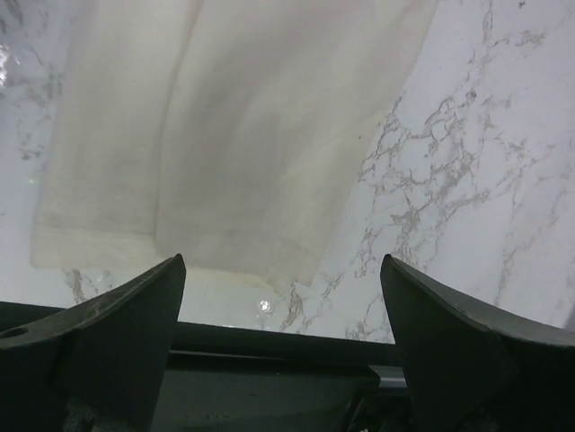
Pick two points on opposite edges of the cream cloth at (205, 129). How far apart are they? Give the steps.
Real span ≈ 19.0 cm
Endpoints: (58, 116), (366, 145)
Span in the image = sqrt((366 - 58)^2 + (145 - 116)^2) = 309 px
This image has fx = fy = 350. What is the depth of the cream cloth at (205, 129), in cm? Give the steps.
Depth = focal length * real span / span in the image = 350 * 19.0 / 309 = 21.5 cm
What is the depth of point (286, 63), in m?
0.21
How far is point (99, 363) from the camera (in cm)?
8.2
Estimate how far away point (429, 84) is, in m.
0.27
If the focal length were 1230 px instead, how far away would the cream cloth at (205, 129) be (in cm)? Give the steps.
Depth = focal length * real span / span in the image = 1230 * 19.0 / 309 = 75.6 cm
